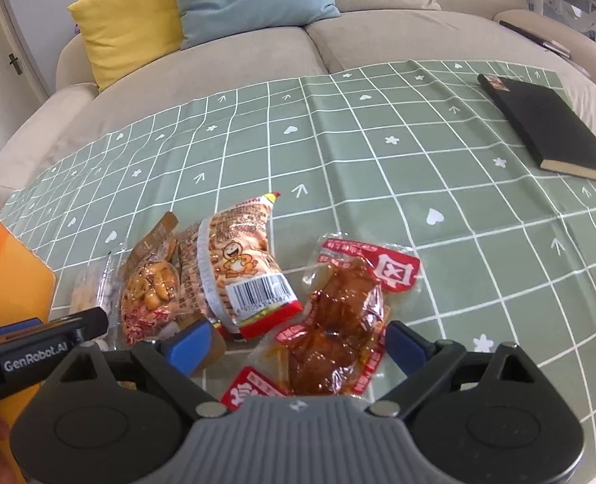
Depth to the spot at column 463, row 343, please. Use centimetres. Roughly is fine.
14 centimetres.

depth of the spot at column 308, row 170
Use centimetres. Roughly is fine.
25 centimetres.

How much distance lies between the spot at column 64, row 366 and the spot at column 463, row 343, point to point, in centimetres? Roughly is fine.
18 centimetres.

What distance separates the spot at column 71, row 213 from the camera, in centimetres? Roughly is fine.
31 centimetres.

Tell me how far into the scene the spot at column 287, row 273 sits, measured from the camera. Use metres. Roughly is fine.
0.19 metres.

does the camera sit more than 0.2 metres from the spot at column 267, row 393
Nope.

